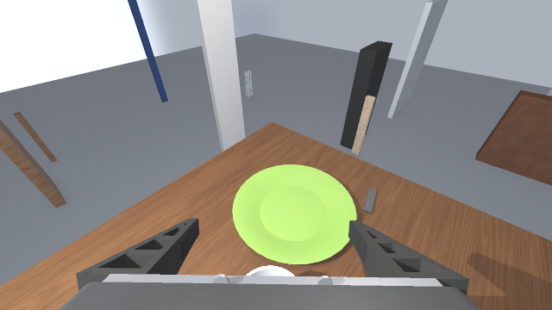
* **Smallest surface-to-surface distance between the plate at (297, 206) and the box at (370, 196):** 2.4 centimeters
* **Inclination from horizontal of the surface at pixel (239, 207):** 23°
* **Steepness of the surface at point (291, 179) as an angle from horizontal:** 22°
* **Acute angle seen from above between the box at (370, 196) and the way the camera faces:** 27°
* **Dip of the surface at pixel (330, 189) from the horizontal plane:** 23°
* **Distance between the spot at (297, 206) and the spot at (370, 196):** 13.7 centimeters
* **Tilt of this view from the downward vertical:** 51°
